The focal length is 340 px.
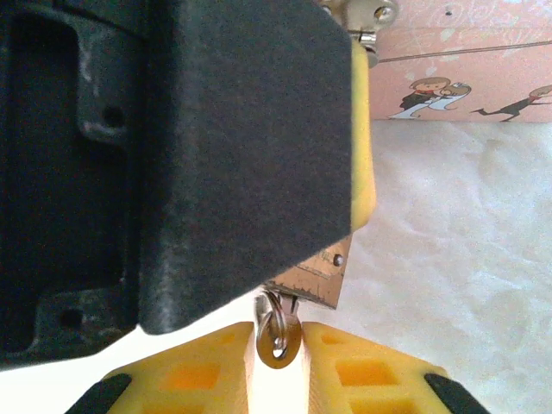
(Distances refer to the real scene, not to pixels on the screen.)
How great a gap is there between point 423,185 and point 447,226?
22mm

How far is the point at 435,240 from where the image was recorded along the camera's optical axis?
154mm

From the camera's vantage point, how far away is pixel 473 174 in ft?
0.522

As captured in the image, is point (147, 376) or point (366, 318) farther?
point (366, 318)

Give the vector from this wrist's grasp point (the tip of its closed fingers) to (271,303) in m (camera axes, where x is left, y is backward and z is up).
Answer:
(0.002, 0.011, 0.013)

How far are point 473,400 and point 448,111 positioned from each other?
0.130 meters

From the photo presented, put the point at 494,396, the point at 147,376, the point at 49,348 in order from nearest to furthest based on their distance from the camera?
the point at 49,348, the point at 147,376, the point at 494,396

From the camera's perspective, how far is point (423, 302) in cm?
15.0

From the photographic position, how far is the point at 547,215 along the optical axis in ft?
0.511

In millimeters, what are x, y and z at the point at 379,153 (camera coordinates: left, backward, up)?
(-49, -161, 27)

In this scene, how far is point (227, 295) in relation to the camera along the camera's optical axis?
0.044m

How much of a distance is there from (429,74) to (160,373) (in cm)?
12.5

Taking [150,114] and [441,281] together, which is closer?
[150,114]

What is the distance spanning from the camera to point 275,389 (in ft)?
0.476

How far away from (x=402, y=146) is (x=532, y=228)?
0.071 m

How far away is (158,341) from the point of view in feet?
0.484

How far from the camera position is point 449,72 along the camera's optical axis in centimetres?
12.0

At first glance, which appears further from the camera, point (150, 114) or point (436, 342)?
point (436, 342)

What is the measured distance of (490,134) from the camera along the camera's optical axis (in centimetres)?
16.2

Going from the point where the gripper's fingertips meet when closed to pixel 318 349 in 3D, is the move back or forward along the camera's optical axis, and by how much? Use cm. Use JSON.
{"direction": "back", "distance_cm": 2.0}

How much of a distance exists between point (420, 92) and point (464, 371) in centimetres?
12.0

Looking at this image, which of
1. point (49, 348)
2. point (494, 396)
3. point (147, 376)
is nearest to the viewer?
point (49, 348)

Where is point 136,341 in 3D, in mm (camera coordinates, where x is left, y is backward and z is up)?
(61, -148, -58)

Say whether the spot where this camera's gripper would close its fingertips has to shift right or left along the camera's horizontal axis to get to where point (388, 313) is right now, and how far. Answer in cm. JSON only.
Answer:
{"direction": "right", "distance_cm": 4.9}

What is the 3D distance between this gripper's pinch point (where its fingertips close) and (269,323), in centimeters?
1.3

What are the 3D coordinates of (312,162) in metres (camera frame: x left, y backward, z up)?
(-0.006, -0.052, 0.007)

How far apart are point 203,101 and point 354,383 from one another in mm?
65
